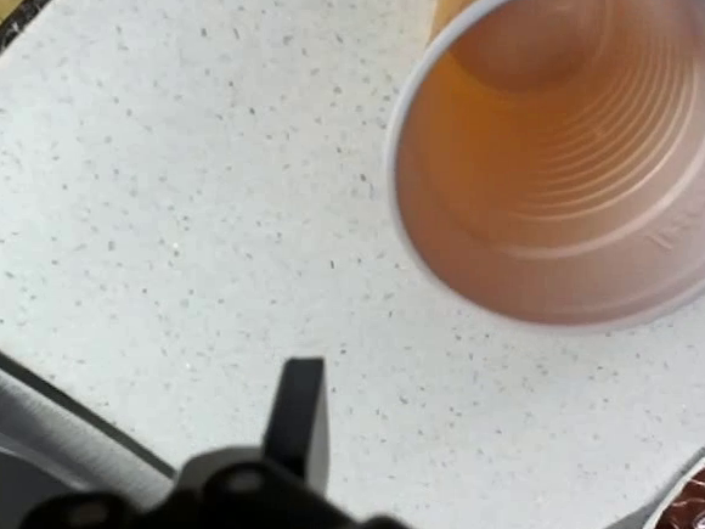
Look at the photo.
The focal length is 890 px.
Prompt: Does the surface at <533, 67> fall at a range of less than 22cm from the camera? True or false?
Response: false

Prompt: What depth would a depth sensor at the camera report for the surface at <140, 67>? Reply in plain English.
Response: Close to 32cm.

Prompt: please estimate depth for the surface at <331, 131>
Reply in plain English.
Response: That's 32cm.

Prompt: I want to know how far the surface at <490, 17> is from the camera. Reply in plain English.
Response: About 29cm.

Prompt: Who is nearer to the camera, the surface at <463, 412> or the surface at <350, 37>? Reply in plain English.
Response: Closer: the surface at <350, 37>

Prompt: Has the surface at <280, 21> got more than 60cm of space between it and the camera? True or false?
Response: false

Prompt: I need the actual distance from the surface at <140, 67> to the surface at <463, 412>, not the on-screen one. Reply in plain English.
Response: My estimate is 20cm.

